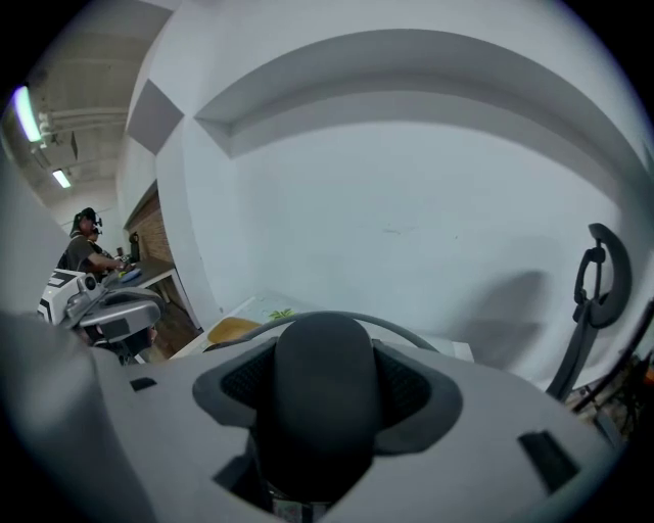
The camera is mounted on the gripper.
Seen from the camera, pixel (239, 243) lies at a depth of 602 mm.
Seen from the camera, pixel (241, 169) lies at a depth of 479 mm.
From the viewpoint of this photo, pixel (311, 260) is 513 mm away.
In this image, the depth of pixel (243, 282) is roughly 645 mm.
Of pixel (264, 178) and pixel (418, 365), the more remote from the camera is pixel (264, 178).
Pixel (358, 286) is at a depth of 481 mm.
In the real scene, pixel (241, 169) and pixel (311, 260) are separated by 434 mm, point to point.
